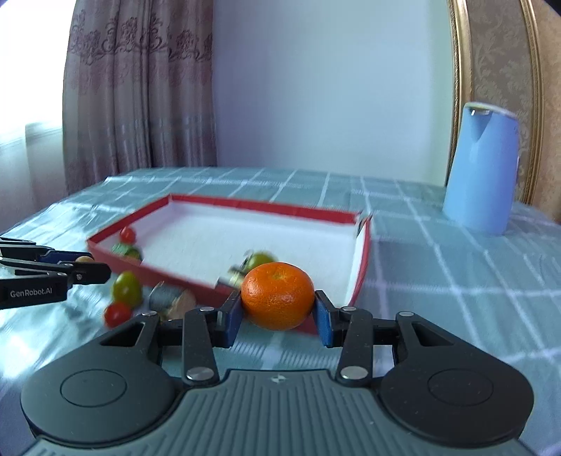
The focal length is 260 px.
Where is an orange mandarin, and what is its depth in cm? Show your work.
Pixel: (278, 295)
Edge pixels: (241, 296), (314, 296)
Apparent span = 314 - 241 = 73 px
Actual span ≈ 3.7 cm
Depth = focal length · actual span / apparent span = 260 · 3.7 / 73 = 13.2 cm
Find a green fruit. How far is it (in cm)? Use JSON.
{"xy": [127, 288], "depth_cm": 21.0}
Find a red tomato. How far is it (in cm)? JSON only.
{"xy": [117, 314], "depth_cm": 18.6}
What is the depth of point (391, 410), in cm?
4.2
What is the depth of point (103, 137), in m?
0.868
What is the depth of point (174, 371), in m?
0.152
